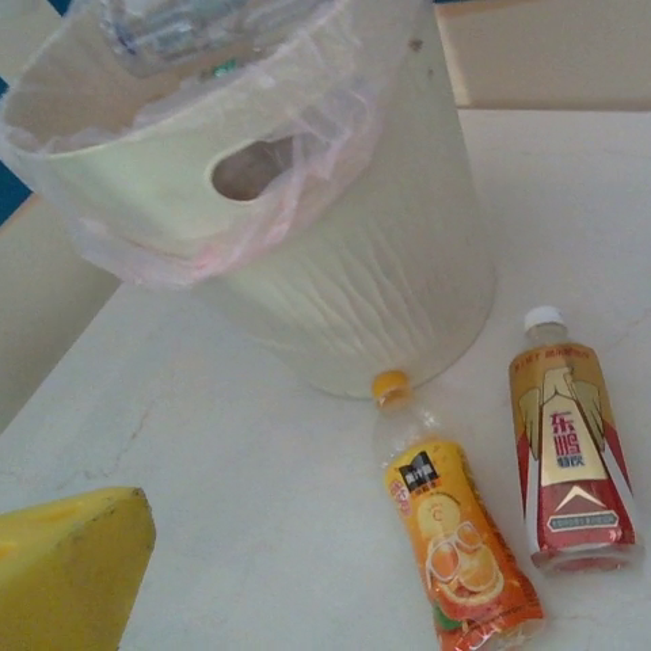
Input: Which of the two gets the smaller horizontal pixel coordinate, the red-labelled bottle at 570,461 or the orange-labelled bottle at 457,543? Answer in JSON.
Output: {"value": "the orange-labelled bottle"}
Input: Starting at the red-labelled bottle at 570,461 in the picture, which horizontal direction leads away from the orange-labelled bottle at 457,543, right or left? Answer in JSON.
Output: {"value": "right"}
